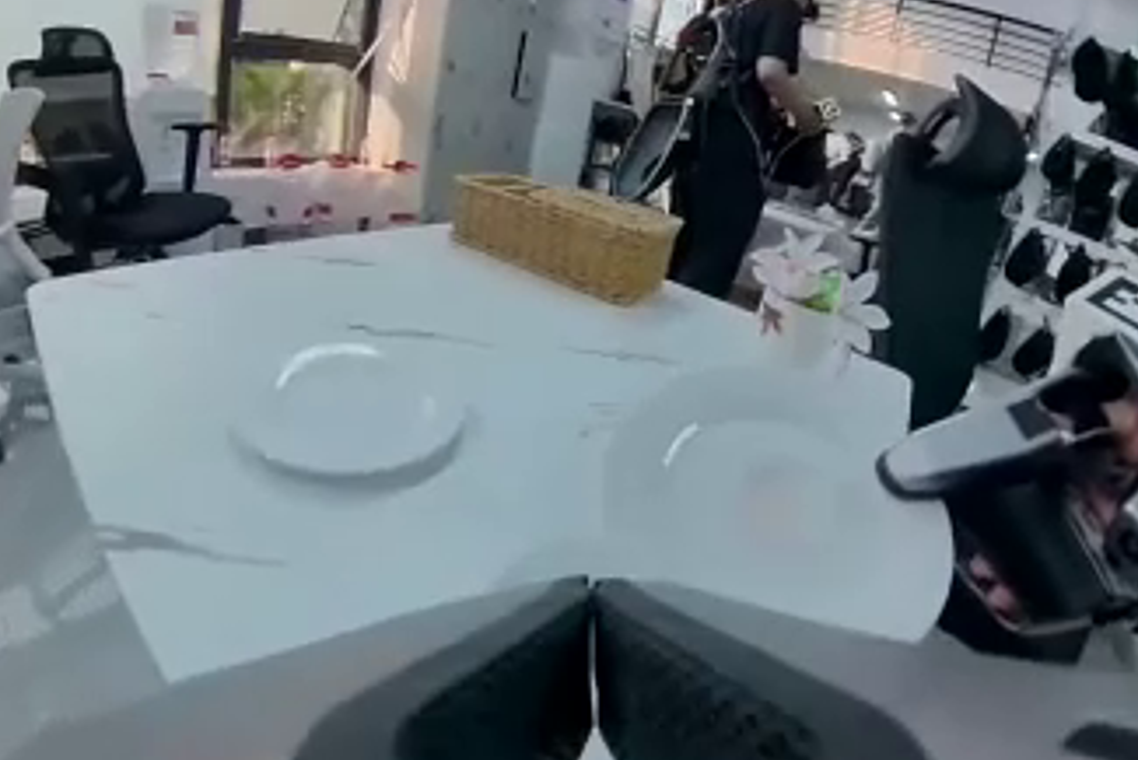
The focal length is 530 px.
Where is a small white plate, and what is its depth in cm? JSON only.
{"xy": [344, 411], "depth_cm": 33.8}
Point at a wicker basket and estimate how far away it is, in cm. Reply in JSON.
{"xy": [607, 250], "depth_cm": 63.0}
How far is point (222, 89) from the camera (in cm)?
246.4
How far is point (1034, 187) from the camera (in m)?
1.772
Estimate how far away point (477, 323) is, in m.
0.513
